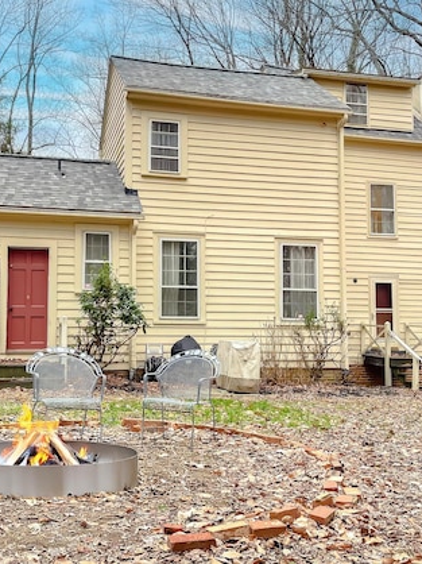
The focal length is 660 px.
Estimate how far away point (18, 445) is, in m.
4.78
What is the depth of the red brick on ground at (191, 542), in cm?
342.6
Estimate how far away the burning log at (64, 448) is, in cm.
469.5
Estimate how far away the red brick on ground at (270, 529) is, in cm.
362.9
